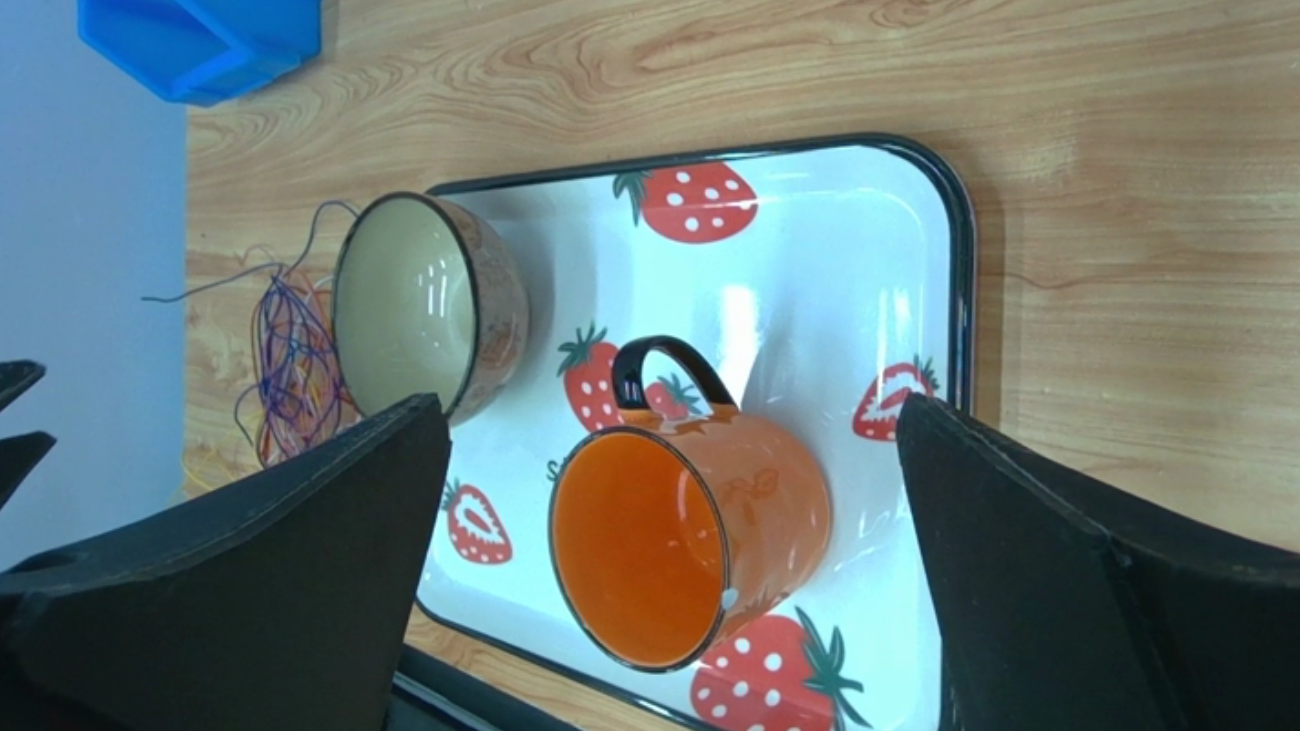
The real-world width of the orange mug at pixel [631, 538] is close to 9.3 centimeters.
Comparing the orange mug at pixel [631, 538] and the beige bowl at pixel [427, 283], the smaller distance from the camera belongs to the orange mug.
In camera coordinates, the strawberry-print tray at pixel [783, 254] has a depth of 34.6 centimeters.
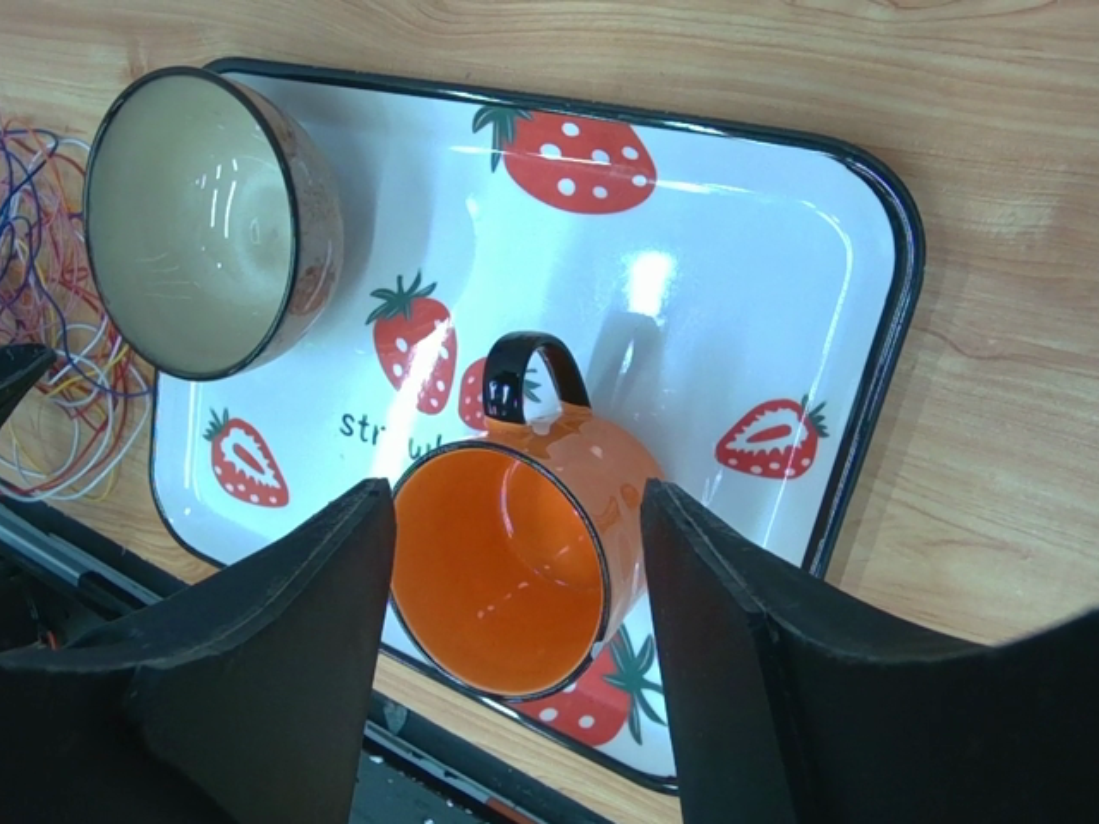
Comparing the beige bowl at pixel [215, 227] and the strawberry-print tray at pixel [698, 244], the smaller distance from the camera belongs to the strawberry-print tray.
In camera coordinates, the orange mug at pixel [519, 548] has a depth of 32.5 centimeters.
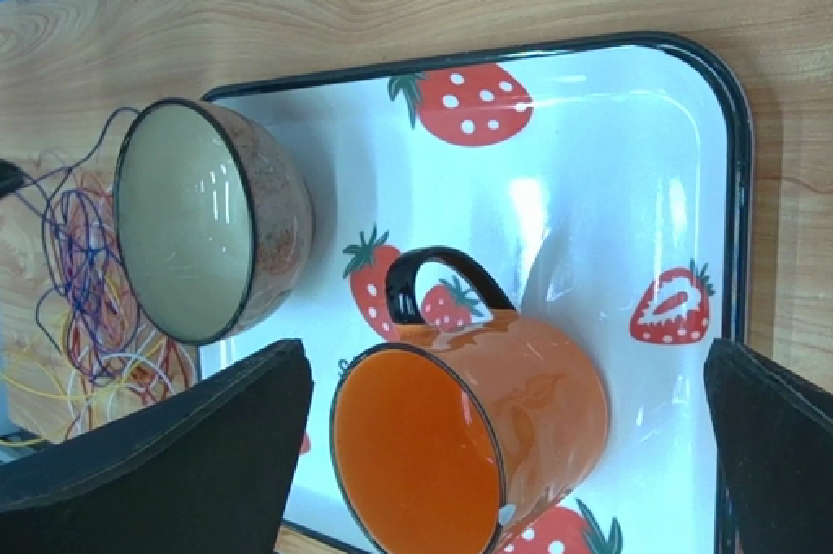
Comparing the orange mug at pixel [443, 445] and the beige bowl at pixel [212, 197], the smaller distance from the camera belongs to the orange mug.
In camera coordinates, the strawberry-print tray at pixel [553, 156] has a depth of 30.7 centimeters.
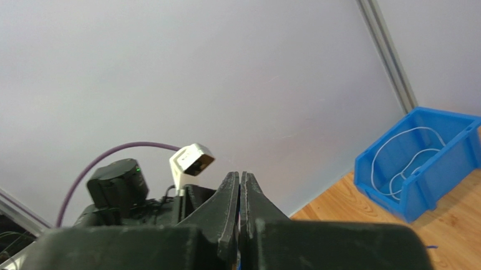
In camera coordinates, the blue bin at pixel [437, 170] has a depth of 53.1 centimeters.
